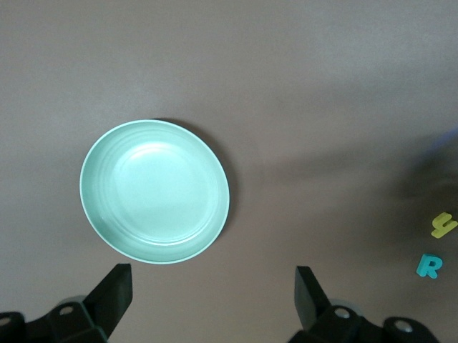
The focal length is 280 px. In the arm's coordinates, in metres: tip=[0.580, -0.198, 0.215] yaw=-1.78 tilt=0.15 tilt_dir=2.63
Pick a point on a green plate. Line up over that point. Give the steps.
Green plate: pixel (154, 187)
Where the gripper would land: (230, 183)
Gap right in the image ~ -0.104 m
Gap up in the image ~ -0.005 m
Image right, in the arm's axes = (cos(yaw), sin(yaw)) = (cos(-1.78), sin(-1.78)) = (-0.208, -0.978)
Image up, in the arm's axes = (-sin(yaw), cos(yaw)) = (0.978, -0.208)
Move = gap right * image right + gap up * image up = -0.104 * (-0.208, -0.978) + (-0.005) * (0.978, -0.208) = (0.017, 0.103) m
Goal = tip + move = (0.580, -0.198) + (0.017, 0.103) = (0.597, -0.095) m
Distance to move = sqrt(0.017**2 + 0.103**2) = 0.104 m
Lined up already (within 0.02 m)? 0.104 >= 0.02, so no
